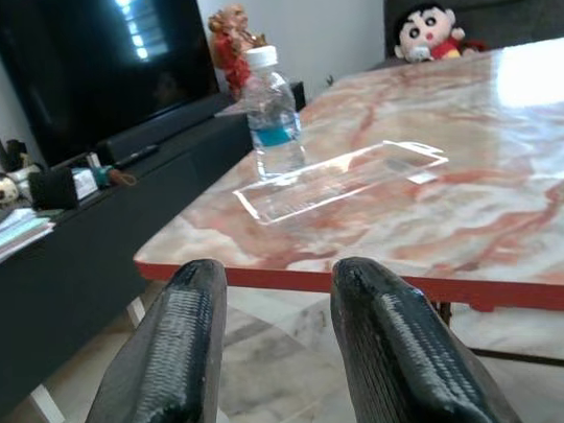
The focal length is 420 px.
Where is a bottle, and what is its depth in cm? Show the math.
Position in the image: (274, 123)
Edge pixels: (258, 48), (284, 172)
Size in pixels = √((284 - 258)² + (172 - 48)²) = 127 px
Physical size ≈ 12.7 cm
Depth = focal length × physical size / size in pixels = 420 × 12.7 / 127 = 42.0 cm
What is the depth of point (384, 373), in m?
0.07
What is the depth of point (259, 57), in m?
0.41
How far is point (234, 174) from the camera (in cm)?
54.2
